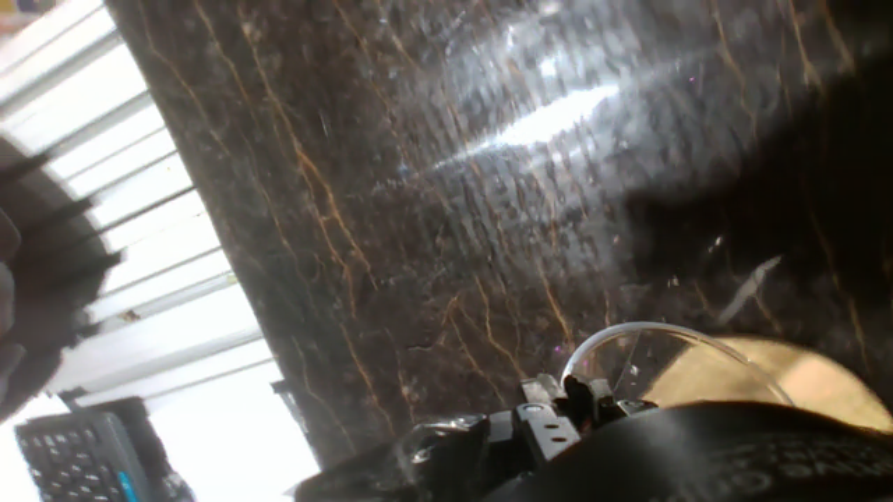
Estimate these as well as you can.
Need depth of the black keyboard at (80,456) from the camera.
approximately 51.3 cm
